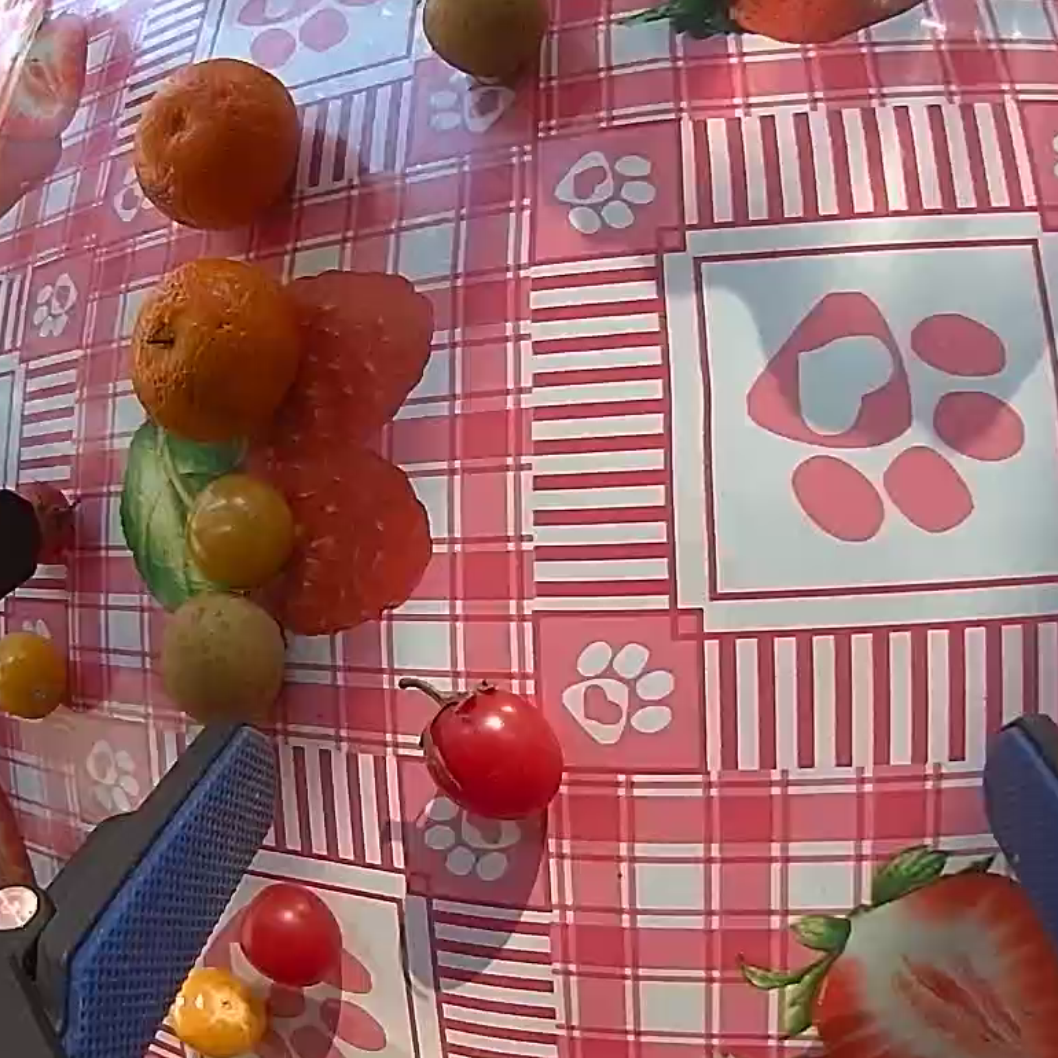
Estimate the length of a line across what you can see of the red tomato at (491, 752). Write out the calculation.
Actual size: about 2.4 cm
Edge pixels: (420, 746), (564, 759)
Apparent size = sqrt((564 - 420)^2 + (759 - 746)^2) = 145 px
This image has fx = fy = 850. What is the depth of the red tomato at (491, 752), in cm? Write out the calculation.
Depth = focal length * actual size / apparent size = 850 * 2.4 / 145 = 14.1 cm
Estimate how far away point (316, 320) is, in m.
0.169
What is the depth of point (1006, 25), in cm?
14.4
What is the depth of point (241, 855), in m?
0.093
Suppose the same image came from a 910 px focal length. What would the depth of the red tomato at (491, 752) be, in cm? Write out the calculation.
Depth = focal length * actual size / apparent size = 910 * 2.4 / 145 = 15.1 cm
